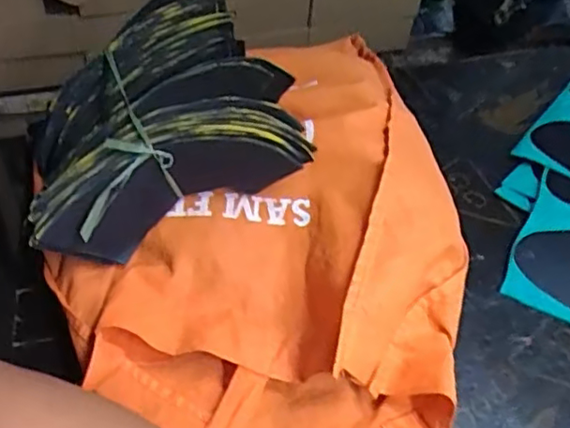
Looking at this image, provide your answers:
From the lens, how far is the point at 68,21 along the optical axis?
972mm

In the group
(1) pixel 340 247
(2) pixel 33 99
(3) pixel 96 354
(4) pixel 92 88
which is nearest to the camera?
(3) pixel 96 354

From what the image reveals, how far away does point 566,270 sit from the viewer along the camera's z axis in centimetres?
50.6

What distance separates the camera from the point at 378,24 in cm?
127.3

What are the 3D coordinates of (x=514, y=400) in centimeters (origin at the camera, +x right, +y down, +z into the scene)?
(14.9, 12.3, 43.2)

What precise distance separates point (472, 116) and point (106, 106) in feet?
1.233

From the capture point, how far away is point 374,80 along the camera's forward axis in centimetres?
51.0

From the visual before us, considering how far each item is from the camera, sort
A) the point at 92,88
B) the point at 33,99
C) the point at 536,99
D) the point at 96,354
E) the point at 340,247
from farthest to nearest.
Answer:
the point at 33,99
the point at 536,99
the point at 92,88
the point at 340,247
the point at 96,354

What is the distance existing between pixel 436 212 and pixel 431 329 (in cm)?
8.0

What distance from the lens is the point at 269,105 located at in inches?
17.08

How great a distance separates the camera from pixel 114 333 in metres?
0.384

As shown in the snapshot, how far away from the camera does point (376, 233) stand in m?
0.409

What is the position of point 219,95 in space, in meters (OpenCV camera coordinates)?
(-0.046, -0.083, 0.420)

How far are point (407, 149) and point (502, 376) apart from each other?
0.169 meters

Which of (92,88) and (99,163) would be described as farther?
(92,88)

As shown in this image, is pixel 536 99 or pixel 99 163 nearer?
pixel 99 163

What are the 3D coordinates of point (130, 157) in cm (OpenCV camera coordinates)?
(-10.5, -3.9, 40.0)

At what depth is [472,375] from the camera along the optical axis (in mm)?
442

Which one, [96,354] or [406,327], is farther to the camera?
[406,327]

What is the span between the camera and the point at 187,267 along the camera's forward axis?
1.422 ft

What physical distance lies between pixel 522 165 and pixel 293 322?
0.958 feet

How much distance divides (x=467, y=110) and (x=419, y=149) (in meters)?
0.216

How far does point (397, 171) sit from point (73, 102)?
10.78 inches
